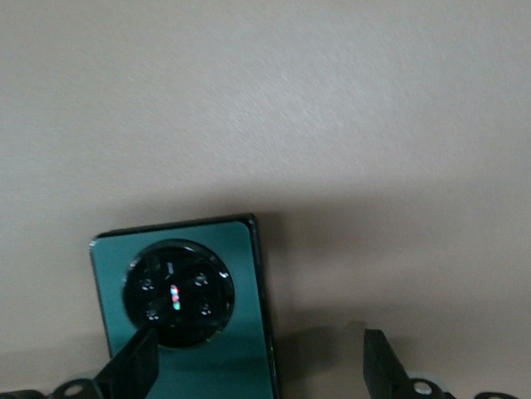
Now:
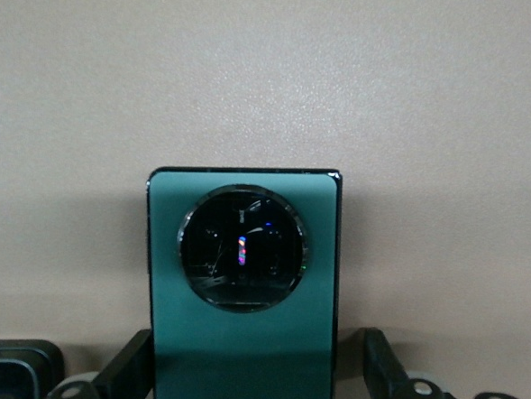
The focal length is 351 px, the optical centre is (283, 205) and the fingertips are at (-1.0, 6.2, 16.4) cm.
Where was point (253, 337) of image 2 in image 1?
[199, 369]
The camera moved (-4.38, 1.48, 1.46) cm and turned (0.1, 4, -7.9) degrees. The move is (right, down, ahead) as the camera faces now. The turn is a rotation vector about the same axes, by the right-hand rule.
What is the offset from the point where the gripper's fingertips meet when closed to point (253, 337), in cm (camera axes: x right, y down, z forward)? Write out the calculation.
Match in image 1: (199, 369)
Lens distortion: small
Corrected for the turn = (199, 369) rotated by (-0.1, -4, 7.9) degrees = (150, 358)
Disparity in x = 150 - 253 = -103 px
Pixels from centre = 150 - 283 = -133 px
Depth = (focal length · move right - pixels from centre · move ahead) / disparity = (351 · (-4.38) - (-133) · 1.46) / (-103) = (-1537.38 - (-194.18)) / (-103) = -1343.2 / (-103) = 13.0 cm
Right of the camera = (x - centre x) · depth / focal length = (253 - 283) · 13.0 / 351 = -1.1 cm
Down from the camera = (y - centre y) · depth / focal length = (337 - 205) · 13.0 / 351 = 4.9 cm
Offset = (right, down, depth) - fingertips = (-1.1, 4.9, 13.0) - (-1.0, 6.2, 16.4) = (-0.1, -1.3, -3.4) cm
Between the fingers? maybe
